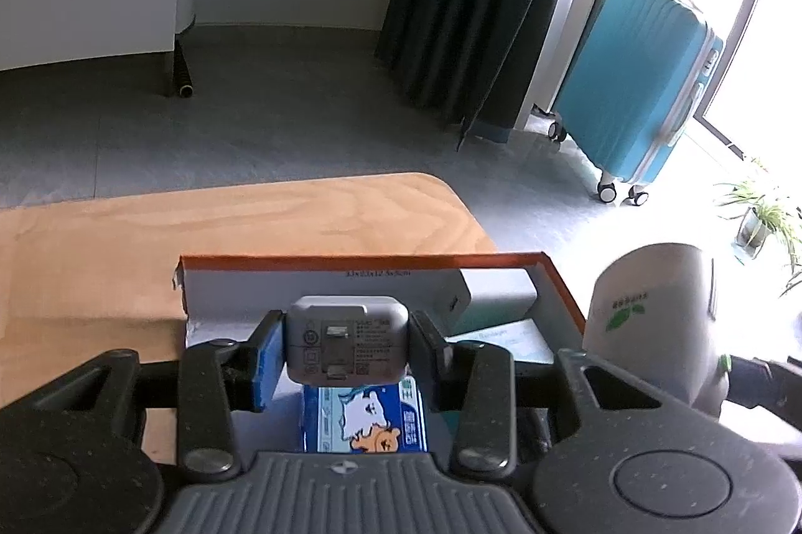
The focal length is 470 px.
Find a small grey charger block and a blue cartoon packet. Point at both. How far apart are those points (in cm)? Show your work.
Small grey charger block: at (346, 338), depth: about 12.3 cm
Blue cartoon packet: at (366, 419), depth: about 19.0 cm
Gap across the image: about 5.4 cm
Depth gap = 19.0 - 12.3 = 6.7 cm
Distance = sqrt(gap across the image^2 + depth gap^2) = sqrt(5.4^2 + 6.7^2) = 8.6 cm
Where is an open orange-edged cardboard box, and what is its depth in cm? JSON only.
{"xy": [363, 263], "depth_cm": 24.7}
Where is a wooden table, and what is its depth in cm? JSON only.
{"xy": [38, 276], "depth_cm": 24.3}
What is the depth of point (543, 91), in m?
1.460
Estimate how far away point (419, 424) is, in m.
0.193
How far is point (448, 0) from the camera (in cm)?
114.2
